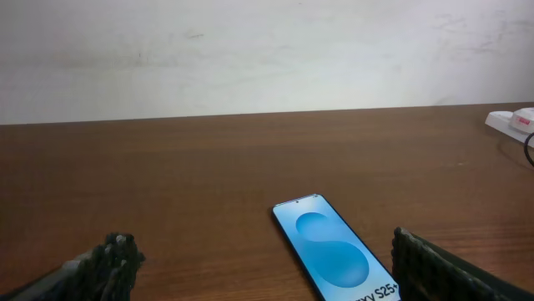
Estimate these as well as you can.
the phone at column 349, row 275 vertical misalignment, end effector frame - Down: 6.3 inches
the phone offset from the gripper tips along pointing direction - 4.7 inches
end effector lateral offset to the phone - Right: 3.3 inches
